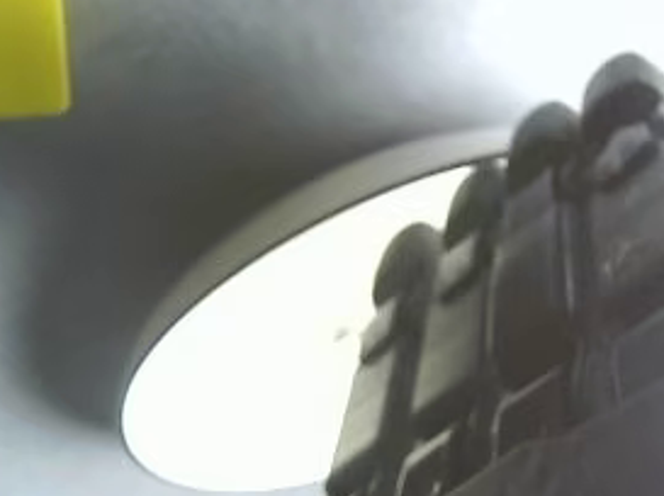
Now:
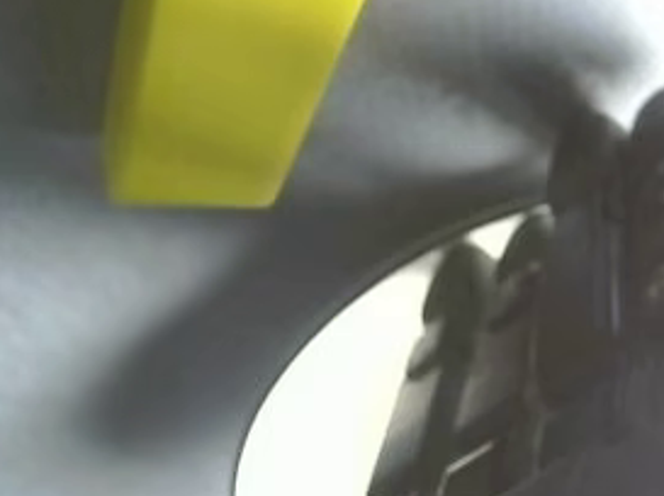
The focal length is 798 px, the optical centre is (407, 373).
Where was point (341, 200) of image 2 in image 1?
[180, 111]
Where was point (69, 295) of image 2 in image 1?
out of view
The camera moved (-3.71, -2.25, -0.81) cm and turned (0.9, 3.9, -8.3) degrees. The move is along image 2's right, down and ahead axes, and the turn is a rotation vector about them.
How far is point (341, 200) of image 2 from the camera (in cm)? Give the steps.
Match in image 1: (180, 111)
Lens distortion: small
Without the rotation = (180, 111) rotated by (-0.9, -3.9, 8.3) degrees = (162, 85)
Parallax in x = 162 - 341 = -179 px
Pixels from centre = 162 - 407 = -245 px
Depth = (focal length * move right - pixels from centre * move ahead) / parallax = (798 * (-3.71) - (-245) * (-0.81)) / (-179) = (-2960.58 - 198.45) / (-179) = -3159.03 / (-179) = 17.6 cm
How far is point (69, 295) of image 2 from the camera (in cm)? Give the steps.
Match in image 1: out of view, so can't triangulate
Depth by eye ≈ 17.8 cm
